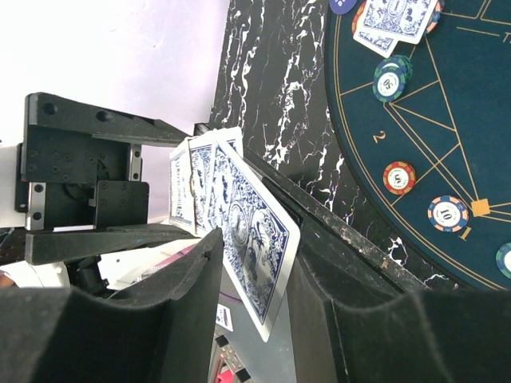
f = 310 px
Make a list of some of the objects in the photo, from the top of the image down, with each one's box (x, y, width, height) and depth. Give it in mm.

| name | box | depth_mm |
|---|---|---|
| green poker chip | [377, 55, 36, 27] | 350 |
| green poker chip | [373, 65, 34, 37] | 361 |
| red poker chip | [383, 161, 34, 34] | 380 |

